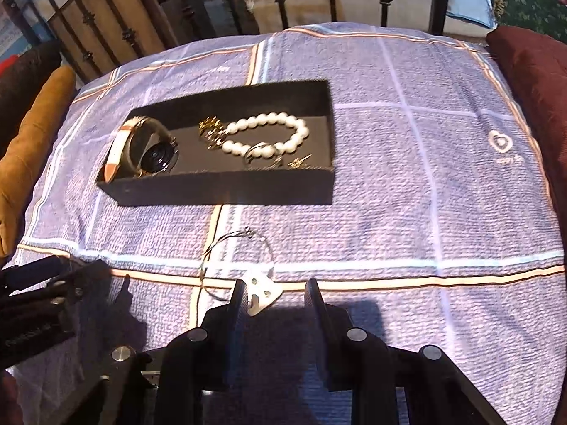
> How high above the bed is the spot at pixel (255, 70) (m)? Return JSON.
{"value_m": 0.019}
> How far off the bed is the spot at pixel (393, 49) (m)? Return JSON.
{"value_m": 0.025}
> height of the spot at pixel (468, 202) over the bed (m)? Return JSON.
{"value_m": 0.000}
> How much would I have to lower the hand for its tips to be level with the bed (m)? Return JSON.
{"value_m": 0.028}
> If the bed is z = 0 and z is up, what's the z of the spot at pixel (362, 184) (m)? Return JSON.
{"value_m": 0.000}
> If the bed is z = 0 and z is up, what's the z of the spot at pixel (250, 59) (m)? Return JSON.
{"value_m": 0.028}
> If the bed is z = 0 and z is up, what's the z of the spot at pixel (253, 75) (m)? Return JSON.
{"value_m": 0.017}
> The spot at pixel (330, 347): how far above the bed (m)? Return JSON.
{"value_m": 0.069}
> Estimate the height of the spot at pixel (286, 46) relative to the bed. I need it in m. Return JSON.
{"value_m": 0.028}
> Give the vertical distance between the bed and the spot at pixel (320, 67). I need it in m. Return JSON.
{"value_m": 0.017}
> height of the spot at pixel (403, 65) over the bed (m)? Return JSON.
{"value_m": 0.020}
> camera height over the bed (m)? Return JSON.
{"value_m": 0.156}
